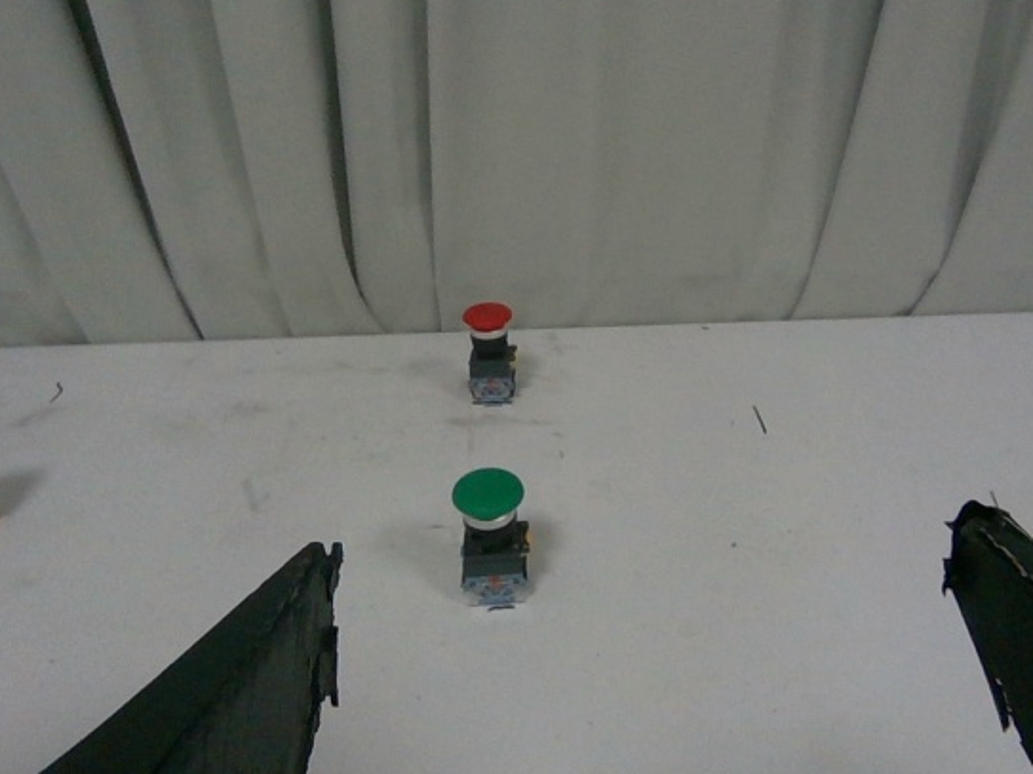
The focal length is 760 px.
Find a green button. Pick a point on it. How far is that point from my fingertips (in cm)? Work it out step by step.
Where the fingertips would meet: pixel (611, 546), depth ≈ 10.0 cm
Green button: pixel (487, 495), depth ≈ 40.1 cm
Ahead = object depth − fingertip depth = 40.1 − 10.0 = 30.1 cm
Right of the fingertips ≈ -4.2 cm
Down from the fingertips ≈ 4.0 cm
Total distance = √(ahead² + right² + down²) = √(30.1² + (-4.2)² + 4.0²) = 30.7 cm
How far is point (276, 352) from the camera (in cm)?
69.6
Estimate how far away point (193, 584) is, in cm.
45.3
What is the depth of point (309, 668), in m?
0.091
